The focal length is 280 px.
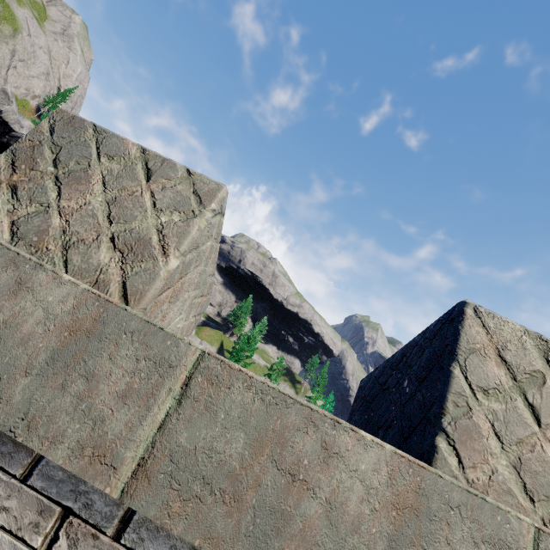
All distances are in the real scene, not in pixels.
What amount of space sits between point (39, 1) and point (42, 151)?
10002 cm

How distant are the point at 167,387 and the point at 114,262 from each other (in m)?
0.87

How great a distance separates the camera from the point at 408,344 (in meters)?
2.06

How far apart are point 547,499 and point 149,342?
1996 mm

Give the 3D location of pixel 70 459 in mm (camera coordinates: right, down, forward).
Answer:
(-675, 610, 910)

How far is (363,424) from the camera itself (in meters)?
2.14

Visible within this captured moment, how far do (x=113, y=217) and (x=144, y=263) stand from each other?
364mm

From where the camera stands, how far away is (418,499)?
3.17ft

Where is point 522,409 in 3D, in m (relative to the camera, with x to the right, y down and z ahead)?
(1.32, 0.72, 1.47)

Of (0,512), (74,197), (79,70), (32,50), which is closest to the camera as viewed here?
(0,512)

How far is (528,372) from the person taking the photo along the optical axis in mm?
1547

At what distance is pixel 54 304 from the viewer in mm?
1081

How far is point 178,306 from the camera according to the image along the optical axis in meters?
1.94

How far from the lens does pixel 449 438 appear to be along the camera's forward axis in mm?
1381

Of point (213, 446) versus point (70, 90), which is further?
point (70, 90)

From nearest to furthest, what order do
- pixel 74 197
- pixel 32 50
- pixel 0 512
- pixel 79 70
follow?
pixel 0 512 → pixel 74 197 → pixel 32 50 → pixel 79 70

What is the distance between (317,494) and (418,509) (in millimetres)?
361

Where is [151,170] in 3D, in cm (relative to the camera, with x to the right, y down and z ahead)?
(-80, -68, 179)

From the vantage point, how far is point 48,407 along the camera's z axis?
956mm

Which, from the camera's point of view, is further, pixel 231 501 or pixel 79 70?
pixel 79 70

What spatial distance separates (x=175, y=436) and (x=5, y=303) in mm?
838

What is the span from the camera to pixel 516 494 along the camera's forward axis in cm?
132

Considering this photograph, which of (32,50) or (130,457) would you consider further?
(32,50)
